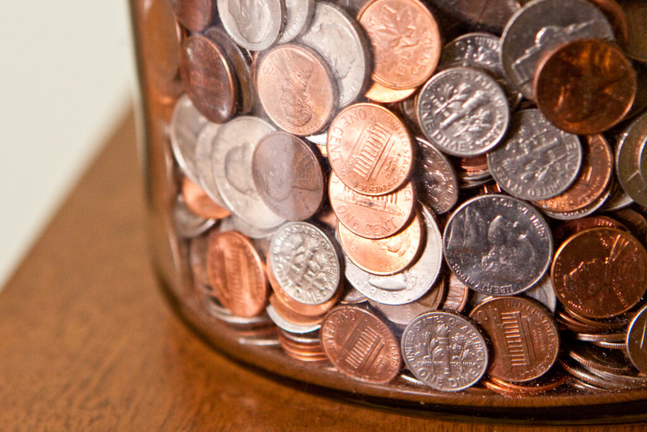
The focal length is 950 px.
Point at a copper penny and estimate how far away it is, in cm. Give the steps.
Position in the image: (585, 85)
Endpoints: (536, 95), (635, 76)
Apparent size = √((635 - 536)² + (95 - 76)²) = 101 px
Real size ≈ 1.9 cm
Depth = focal length · real size / apparent size = 950 · 1.9 / 101 = 17.9 cm
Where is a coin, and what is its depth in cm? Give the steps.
Position in the image: (497, 245)
Endpoints: (445, 231), (549, 259)
Apparent size = √((549 - 445)² + (259 - 231)²) = 108 px
Real size ≈ 2.2 cm
Depth = focal length · real size / apparent size = 950 · 2.2 / 108 = 19.4 cm
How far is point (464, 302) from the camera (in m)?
0.196
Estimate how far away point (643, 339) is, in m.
0.194
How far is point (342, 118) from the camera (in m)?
0.188
